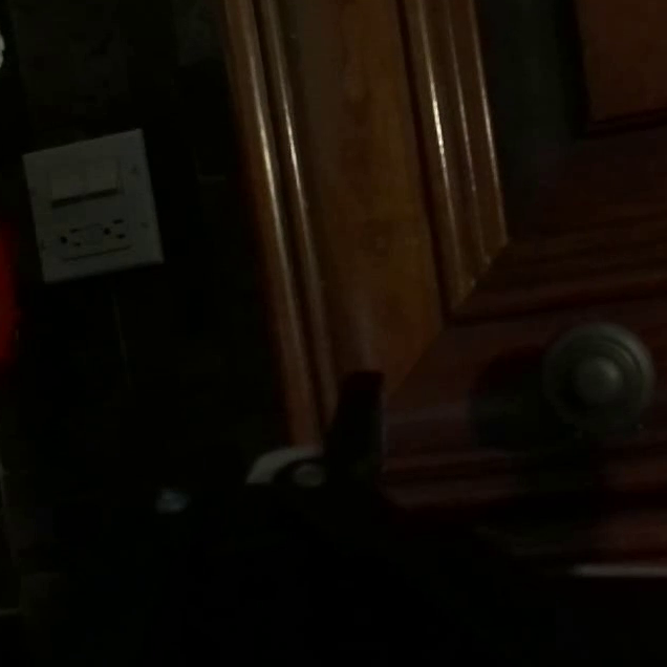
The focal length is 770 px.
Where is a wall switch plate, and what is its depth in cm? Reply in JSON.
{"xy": [92, 203], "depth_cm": 65.3}
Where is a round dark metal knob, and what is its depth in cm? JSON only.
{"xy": [599, 378], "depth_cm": 18.5}
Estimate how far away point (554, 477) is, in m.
0.22
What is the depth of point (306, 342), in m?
0.23
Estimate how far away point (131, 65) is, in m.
0.65
